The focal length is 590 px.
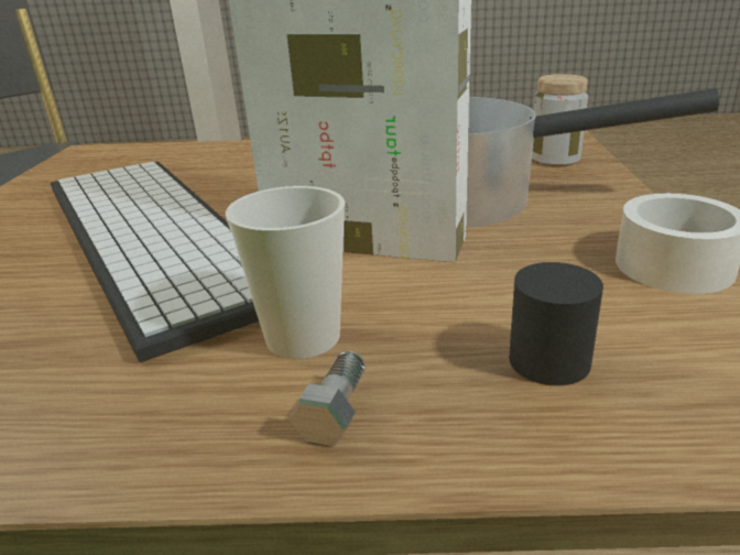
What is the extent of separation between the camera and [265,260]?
368 millimetres

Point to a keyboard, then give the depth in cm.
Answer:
(158,257), 52.9 cm

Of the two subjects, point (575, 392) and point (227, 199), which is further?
point (227, 199)

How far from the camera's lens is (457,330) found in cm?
43.0

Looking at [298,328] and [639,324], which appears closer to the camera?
[298,328]

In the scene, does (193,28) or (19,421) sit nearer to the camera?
(19,421)

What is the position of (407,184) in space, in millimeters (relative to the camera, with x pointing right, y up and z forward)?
(33, 79, 503)

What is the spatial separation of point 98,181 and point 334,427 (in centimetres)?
54.1

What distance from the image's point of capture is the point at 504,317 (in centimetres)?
44.1

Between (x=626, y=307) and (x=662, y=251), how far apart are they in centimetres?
5.5

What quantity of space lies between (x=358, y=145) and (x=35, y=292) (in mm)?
302

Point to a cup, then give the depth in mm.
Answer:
(292, 264), 368 mm

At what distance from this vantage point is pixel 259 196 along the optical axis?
41.2cm

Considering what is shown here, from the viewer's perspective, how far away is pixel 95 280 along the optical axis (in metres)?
0.534

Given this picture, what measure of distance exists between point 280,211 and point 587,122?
13.10 inches

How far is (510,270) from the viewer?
506mm

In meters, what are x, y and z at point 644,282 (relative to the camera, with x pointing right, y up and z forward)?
(0.225, -0.004, 0.471)

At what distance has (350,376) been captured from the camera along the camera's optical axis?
0.356 meters

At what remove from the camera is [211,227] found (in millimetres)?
582

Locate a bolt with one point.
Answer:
(328,402)
